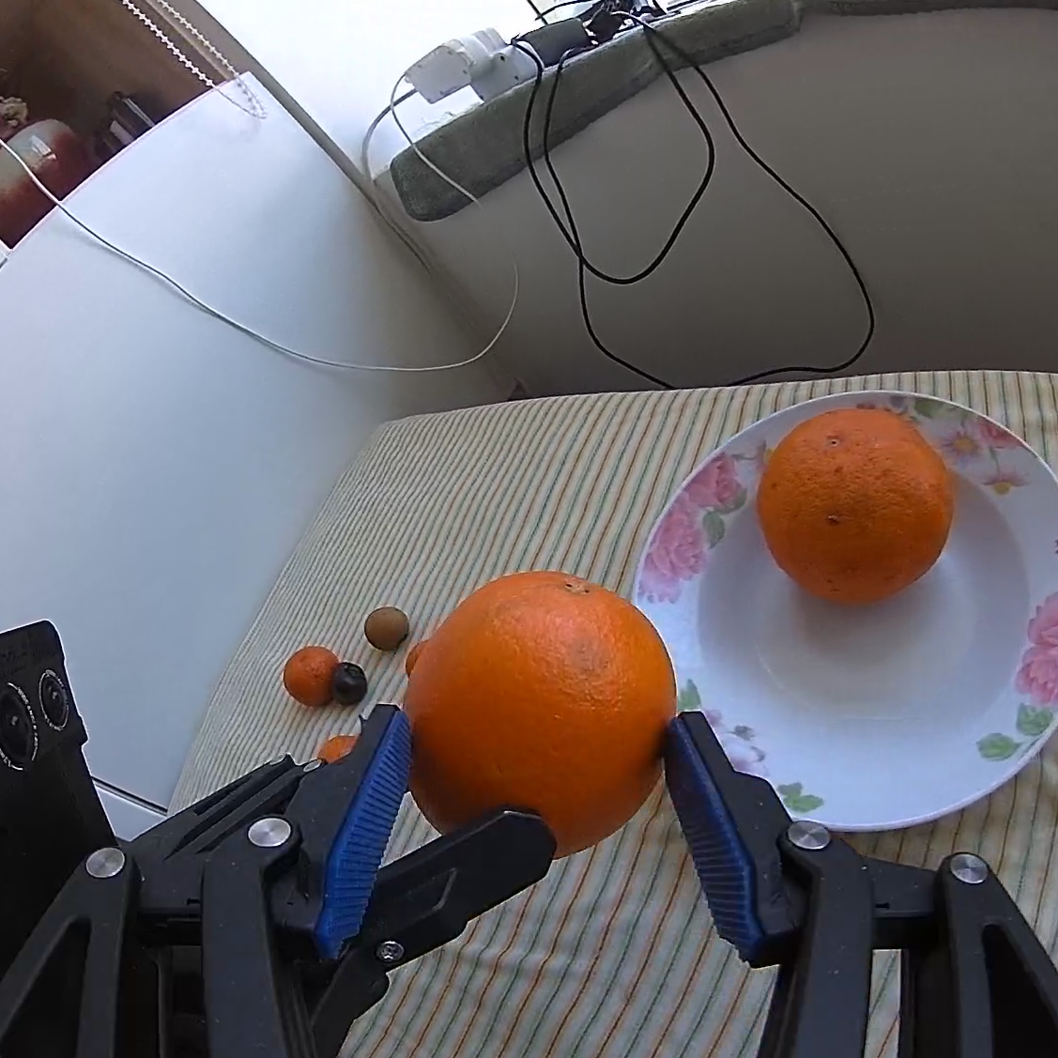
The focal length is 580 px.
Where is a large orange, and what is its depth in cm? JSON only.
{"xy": [540, 710], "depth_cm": 10.2}
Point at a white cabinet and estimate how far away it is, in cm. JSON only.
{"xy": [57, 433], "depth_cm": 33.1}
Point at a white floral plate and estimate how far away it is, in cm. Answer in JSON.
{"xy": [885, 733], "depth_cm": 16.0}
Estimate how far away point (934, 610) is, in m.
0.174
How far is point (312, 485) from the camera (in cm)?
51.3
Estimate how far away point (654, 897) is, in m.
0.181
